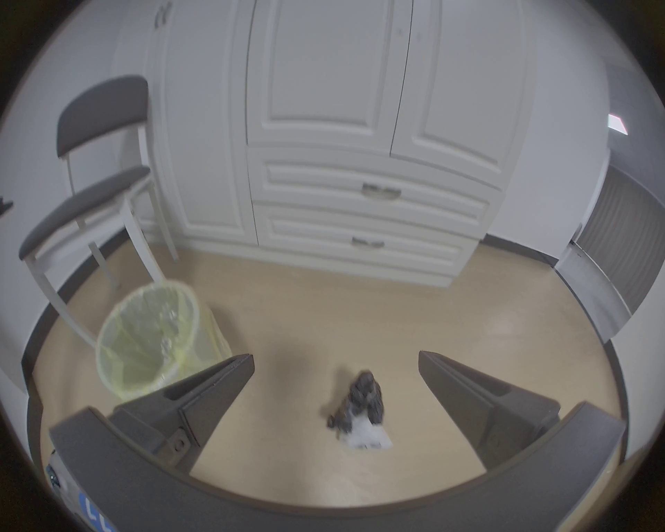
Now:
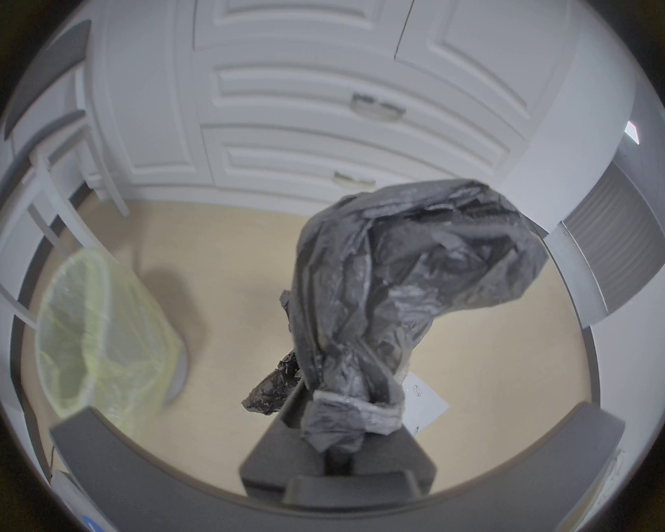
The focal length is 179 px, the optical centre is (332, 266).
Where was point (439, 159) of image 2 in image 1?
[431, 221]
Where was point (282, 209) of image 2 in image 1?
[312, 266]
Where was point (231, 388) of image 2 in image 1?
[269, 404]
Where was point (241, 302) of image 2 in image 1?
[280, 337]
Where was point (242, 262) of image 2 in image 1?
[281, 306]
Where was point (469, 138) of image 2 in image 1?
[452, 201]
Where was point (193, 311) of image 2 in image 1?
[240, 342]
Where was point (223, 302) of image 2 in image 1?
[265, 336]
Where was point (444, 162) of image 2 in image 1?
[436, 223]
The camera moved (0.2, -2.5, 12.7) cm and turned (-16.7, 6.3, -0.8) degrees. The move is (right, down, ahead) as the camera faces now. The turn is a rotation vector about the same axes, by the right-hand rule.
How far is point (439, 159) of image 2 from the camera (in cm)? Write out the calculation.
Same point in image 1: (431, 221)
Lens distortion: too large to triangulate
Depth by eye ≈ 35.0 cm
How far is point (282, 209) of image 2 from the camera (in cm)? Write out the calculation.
Same point in image 1: (312, 266)
Lens distortion: small
Corrected for the turn = (312, 266) rotated by (16.7, -6.3, 0.8) degrees = (291, 211)
Disparity in x = 291 − 282 = 9 px, too small to triangulate
Depth by eye ≈ 53.9 cm
